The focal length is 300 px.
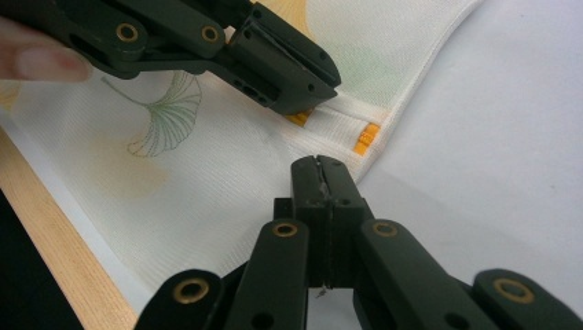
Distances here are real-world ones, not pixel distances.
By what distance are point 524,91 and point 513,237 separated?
53 mm

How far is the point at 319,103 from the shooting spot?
0.382ft

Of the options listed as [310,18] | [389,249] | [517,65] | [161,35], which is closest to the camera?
[389,249]

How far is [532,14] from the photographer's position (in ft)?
0.382

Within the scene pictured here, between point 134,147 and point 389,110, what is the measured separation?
11.9 centimetres

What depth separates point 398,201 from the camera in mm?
105

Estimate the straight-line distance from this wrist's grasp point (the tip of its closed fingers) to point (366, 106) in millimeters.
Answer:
36

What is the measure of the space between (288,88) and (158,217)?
79 millimetres

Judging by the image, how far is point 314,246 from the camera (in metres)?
0.069

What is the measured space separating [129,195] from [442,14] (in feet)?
0.524

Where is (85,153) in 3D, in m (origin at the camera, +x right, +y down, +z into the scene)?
(-0.106, -0.006, 0.153)

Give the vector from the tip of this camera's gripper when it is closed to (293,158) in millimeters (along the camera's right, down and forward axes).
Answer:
(-8, -9, 9)

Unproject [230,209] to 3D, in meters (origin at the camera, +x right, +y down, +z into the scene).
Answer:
(-0.025, 0.018, 0.121)

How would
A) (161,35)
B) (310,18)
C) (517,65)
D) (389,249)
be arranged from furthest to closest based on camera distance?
(310,18) → (517,65) → (161,35) → (389,249)

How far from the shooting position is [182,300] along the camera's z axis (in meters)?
0.049

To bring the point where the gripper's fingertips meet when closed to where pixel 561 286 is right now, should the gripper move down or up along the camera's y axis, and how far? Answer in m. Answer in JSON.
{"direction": "down", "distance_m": 0.028}

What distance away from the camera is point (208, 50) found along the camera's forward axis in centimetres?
9.1

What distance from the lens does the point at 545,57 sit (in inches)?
4.31

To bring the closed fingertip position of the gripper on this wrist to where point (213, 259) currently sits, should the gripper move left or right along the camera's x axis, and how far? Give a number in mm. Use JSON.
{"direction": "left", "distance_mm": 39}

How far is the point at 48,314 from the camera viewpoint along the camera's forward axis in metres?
0.156

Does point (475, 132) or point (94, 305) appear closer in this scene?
point (475, 132)

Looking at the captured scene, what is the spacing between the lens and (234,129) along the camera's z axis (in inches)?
5.21

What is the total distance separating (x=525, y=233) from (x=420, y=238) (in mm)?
31

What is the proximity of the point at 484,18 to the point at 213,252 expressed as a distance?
0.474 ft

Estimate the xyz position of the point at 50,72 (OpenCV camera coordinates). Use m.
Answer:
(-0.071, -0.027, 0.088)

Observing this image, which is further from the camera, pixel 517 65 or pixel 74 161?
pixel 74 161

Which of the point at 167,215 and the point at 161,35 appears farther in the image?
the point at 167,215
